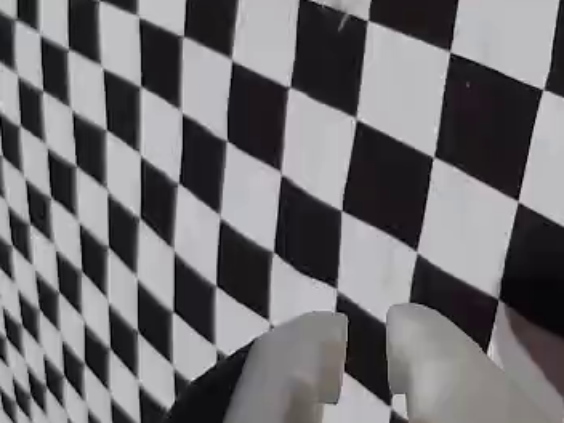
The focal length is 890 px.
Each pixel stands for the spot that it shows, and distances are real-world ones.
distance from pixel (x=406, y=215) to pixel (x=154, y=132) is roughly 8.8 cm
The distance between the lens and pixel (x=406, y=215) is 16.9 cm.
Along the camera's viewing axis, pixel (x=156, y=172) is 23.8 cm out.
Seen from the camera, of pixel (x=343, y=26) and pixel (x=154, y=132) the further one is pixel (x=154, y=132).
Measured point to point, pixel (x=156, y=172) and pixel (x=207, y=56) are 4.5 cm apart.
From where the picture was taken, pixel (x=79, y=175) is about 27.7 cm away.
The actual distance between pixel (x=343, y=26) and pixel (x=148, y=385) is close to 15.3 cm.
